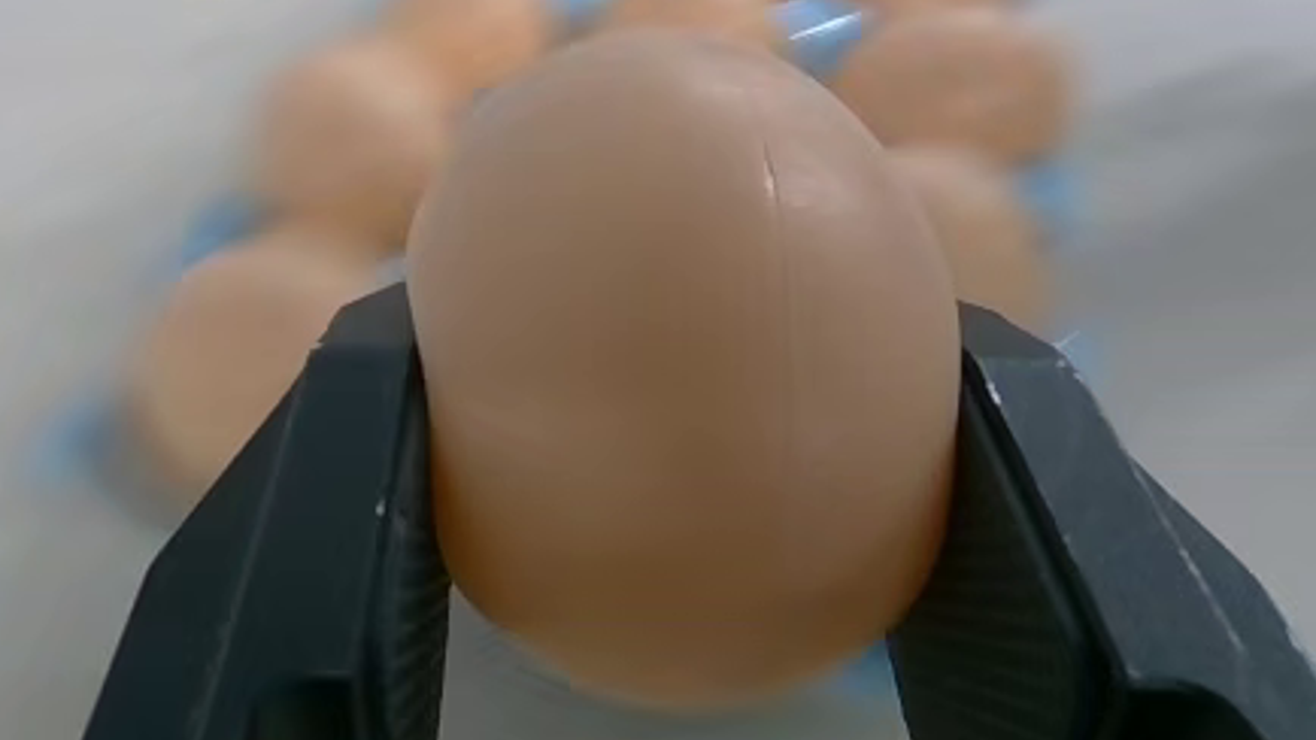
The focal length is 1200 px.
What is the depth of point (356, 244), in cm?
18.2
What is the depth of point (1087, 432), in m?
0.07
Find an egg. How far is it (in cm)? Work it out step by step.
Position in the image: (686, 332)
Edges: (429, 399), (956, 336)
Size in the image = sqrt((956 - 429)^2 + (399 - 336)^2) = 531 px
Physical size: about 3.4 cm
Depth = focal length * physical size / size in the image = 1200 * 3.4 / 531 = 7.7 cm
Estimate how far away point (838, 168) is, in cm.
7.6
